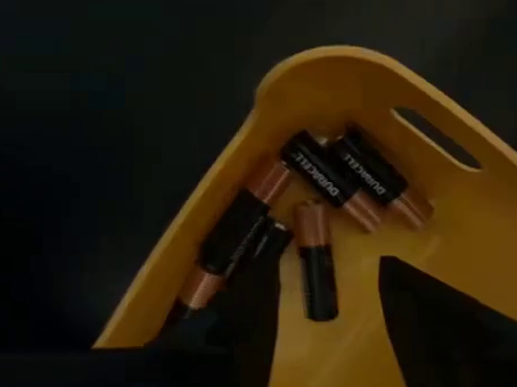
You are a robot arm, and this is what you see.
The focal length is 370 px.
The yellow bin at pixel (472, 245) — how far ahead of the fingertips along the approach axis?
(1) 3.2 cm
(2) 1.7 cm
=> (1) 3.2 cm
Is the yellow bin at pixel (472, 245) leftwards compared to the claw?
(1) Yes
(2) No
=> (2) No
